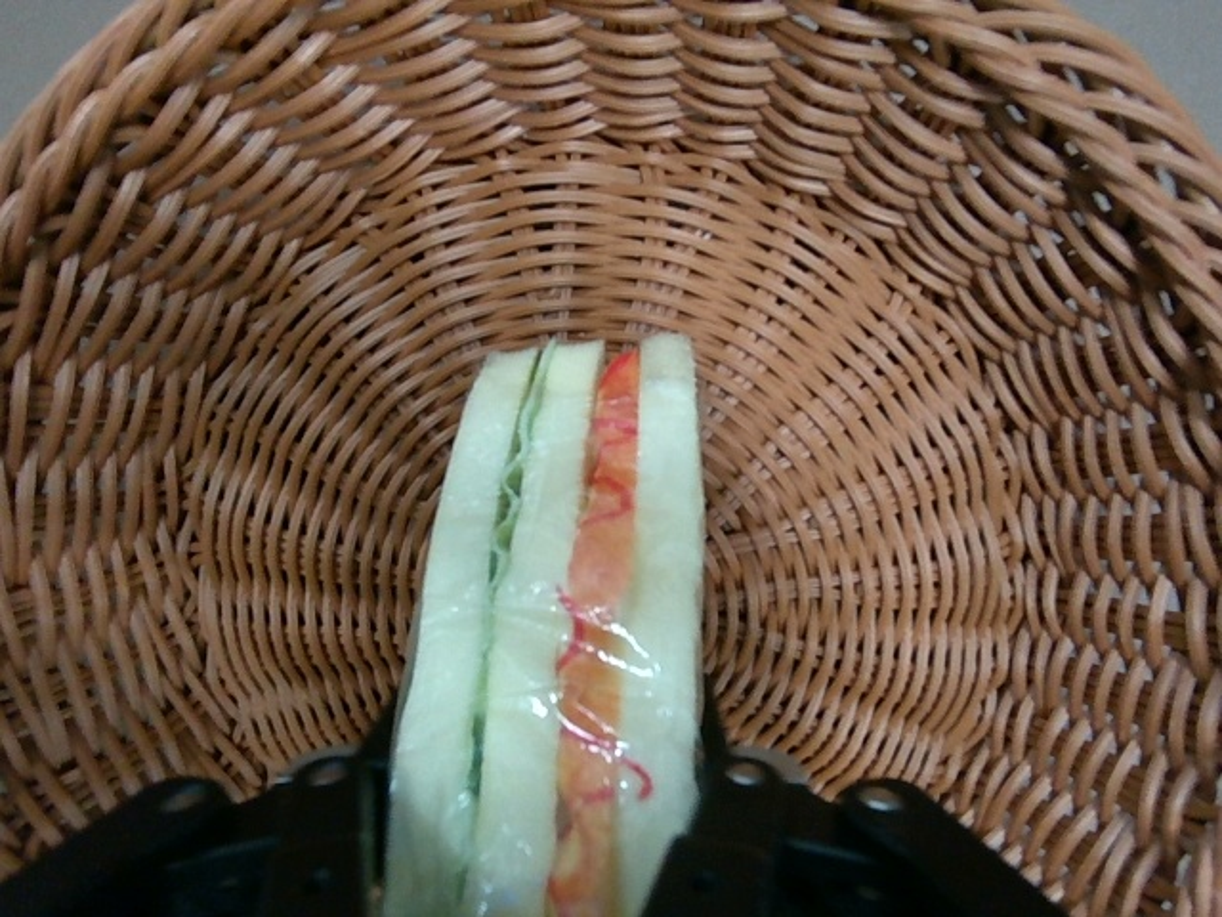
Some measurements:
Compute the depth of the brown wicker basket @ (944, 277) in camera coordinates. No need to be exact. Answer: It's 16 centimeters away.
